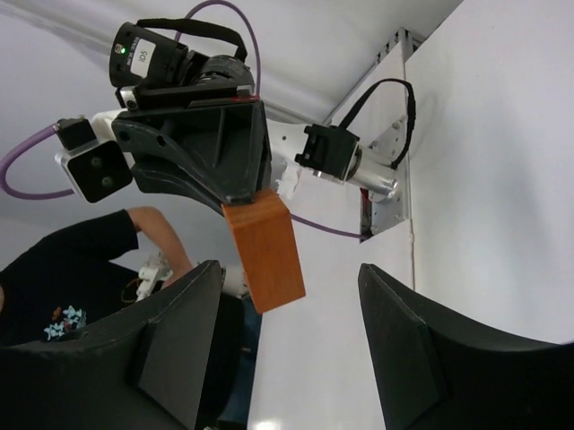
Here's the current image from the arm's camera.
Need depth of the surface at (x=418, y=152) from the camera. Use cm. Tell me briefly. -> The distance between the lens and the surface at (x=418, y=152) is 55.9 centimetres.
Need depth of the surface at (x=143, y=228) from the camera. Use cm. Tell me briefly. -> The distance between the lens and the surface at (x=143, y=228) is 104.0 centimetres.
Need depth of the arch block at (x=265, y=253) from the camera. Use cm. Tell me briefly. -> The distance between the lens and the arch block at (x=265, y=253) is 17.8 centimetres.
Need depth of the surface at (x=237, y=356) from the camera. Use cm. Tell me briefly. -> The distance between the lens and the surface at (x=237, y=356) is 102.6 centimetres.
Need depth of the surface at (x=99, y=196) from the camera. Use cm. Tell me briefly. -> The distance between the lens and the surface at (x=99, y=196) is 27.0 centimetres.
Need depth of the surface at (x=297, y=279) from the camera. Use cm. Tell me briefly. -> The distance between the lens and the surface at (x=297, y=279) is 19.2 centimetres.
